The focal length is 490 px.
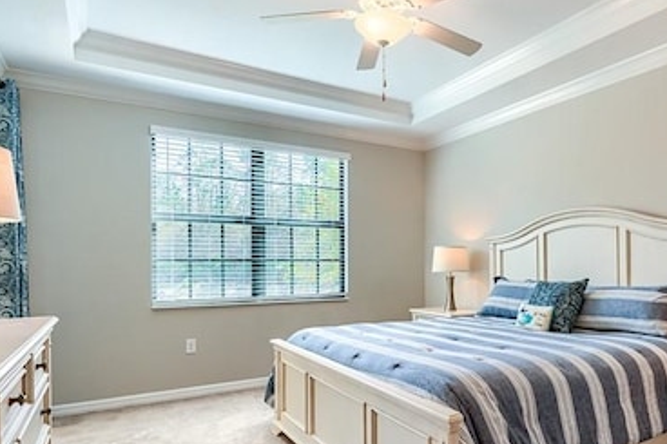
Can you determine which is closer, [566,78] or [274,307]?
[566,78]

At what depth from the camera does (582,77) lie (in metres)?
3.53

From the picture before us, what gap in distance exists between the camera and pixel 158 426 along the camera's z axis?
12.0 feet

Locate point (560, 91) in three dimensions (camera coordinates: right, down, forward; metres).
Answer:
(1.85, -1.06, 3.79)

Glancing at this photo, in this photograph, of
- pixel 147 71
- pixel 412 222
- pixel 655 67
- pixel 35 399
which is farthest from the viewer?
pixel 412 222

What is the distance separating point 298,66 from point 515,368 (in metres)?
3.04

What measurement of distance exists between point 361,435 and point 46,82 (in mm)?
3631

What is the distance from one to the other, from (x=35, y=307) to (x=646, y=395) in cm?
423

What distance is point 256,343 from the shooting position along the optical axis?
15.6ft

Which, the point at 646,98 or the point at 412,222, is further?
the point at 412,222

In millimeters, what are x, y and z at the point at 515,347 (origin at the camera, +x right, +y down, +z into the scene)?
(939, 644, 2347)

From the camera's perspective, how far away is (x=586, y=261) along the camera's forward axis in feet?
11.3

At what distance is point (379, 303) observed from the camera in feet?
17.5

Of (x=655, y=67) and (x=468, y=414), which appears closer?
(x=468, y=414)

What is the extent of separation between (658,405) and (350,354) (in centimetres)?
161

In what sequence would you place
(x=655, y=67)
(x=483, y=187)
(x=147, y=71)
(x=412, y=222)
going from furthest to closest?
1. (x=412, y=222)
2. (x=483, y=187)
3. (x=147, y=71)
4. (x=655, y=67)

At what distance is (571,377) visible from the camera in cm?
196

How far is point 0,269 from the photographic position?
3.74 meters

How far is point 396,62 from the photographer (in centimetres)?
393

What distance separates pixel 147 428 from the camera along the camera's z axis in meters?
3.63

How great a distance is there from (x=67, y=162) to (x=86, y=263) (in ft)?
2.61

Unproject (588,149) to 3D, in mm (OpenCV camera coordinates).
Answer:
(1988, -571, 3567)

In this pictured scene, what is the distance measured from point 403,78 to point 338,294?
7.43ft
